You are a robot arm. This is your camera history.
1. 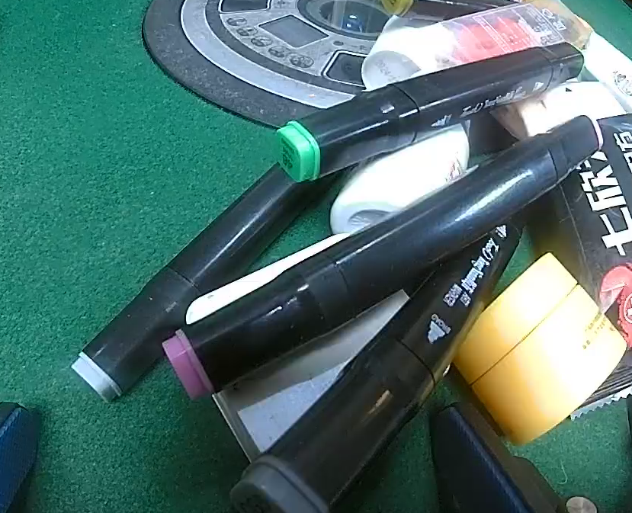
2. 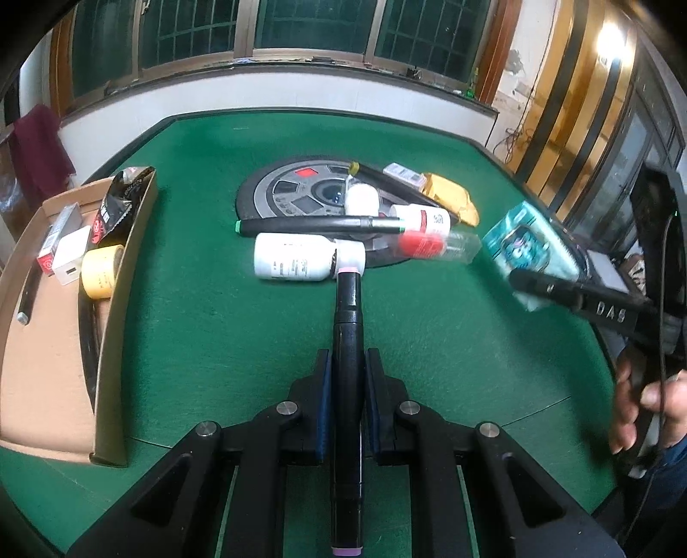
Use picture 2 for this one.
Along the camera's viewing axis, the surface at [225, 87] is 34.4 inches out.
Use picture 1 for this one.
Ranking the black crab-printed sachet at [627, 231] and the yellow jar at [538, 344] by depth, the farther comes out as the black crab-printed sachet.
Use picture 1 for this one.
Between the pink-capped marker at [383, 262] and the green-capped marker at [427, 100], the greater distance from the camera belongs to the green-capped marker.
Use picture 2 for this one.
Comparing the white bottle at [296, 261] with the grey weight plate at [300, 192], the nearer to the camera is the white bottle.
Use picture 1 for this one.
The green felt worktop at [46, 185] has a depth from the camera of 5.5 inches.
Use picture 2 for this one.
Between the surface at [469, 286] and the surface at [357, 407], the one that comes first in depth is the surface at [357, 407].
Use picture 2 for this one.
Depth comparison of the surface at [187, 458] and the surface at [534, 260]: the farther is the surface at [534, 260].
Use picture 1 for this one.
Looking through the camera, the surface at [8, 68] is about 7.0 inches away.
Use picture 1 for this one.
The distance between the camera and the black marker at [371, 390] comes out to 3.0 inches.
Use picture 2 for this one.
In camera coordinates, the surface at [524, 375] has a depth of 6.9 inches.
